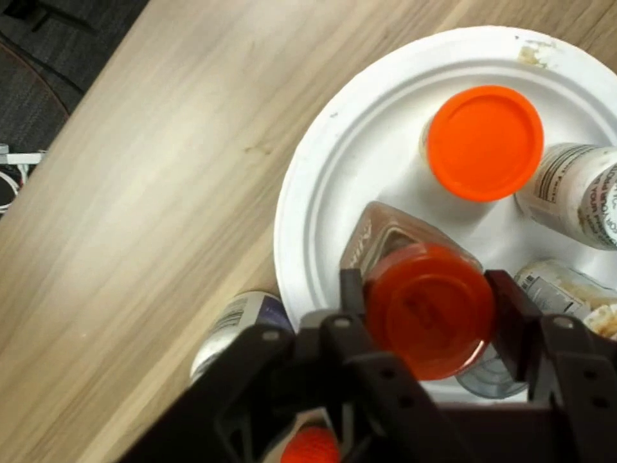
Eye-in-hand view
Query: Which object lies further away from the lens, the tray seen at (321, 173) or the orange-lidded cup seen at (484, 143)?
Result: The tray is more distant.
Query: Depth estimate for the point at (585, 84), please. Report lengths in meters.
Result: That's 0.231 m.
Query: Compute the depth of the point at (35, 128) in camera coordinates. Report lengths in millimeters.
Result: It's roughly 1341 mm from the lens.
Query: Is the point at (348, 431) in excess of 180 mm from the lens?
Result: no
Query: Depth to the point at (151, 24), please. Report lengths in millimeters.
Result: I'd estimate 250 mm.
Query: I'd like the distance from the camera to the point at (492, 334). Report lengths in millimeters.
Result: Roughly 151 mm from the viewpoint.
